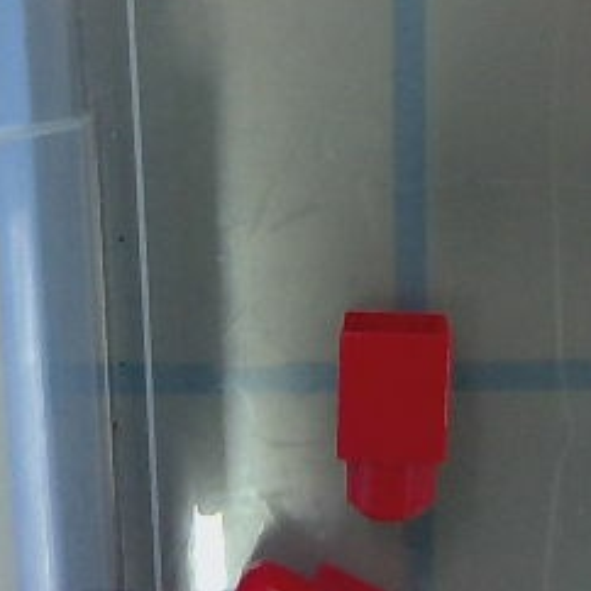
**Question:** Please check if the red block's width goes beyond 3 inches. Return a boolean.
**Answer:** false

